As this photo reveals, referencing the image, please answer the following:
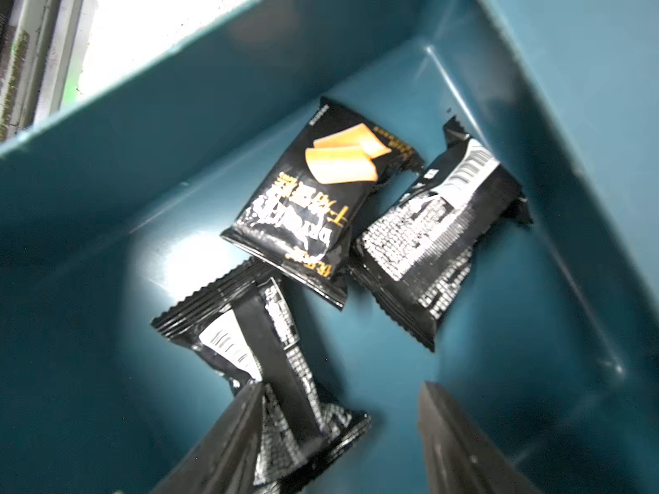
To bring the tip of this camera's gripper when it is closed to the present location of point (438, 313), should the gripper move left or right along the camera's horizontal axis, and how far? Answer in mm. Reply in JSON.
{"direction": "right", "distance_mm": 38}

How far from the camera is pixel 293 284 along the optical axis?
117 mm

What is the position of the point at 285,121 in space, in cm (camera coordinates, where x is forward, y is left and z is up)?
(11.9, 1.9, 5.0)

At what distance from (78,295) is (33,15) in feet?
1.03

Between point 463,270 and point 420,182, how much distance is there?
0.120 ft

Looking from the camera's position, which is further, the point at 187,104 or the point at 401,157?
the point at 401,157

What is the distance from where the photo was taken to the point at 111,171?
94 mm

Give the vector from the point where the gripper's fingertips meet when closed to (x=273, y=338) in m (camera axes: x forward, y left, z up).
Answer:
(0.004, 0.022, 0.020)

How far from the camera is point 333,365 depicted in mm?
118

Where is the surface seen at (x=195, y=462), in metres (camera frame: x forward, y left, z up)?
(0.066, 0.031, -0.047)

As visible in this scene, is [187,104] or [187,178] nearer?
[187,104]

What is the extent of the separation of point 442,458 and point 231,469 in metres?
0.06

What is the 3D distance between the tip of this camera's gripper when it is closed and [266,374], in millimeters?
26

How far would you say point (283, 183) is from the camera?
10.4 cm

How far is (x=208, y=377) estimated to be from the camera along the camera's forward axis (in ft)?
0.40

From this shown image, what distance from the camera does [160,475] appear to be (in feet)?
0.37

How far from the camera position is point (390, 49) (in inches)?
4.54

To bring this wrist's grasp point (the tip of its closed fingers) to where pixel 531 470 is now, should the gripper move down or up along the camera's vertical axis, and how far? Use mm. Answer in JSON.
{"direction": "down", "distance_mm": 36}

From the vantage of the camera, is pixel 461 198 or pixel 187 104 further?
pixel 461 198

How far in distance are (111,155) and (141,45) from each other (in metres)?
0.27

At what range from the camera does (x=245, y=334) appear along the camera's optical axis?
100 millimetres

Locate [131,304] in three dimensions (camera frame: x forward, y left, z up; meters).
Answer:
(0.121, 0.085, -0.023)

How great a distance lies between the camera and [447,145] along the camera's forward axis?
0.385ft

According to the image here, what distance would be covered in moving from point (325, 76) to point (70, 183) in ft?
0.31

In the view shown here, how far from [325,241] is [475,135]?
0.260 ft
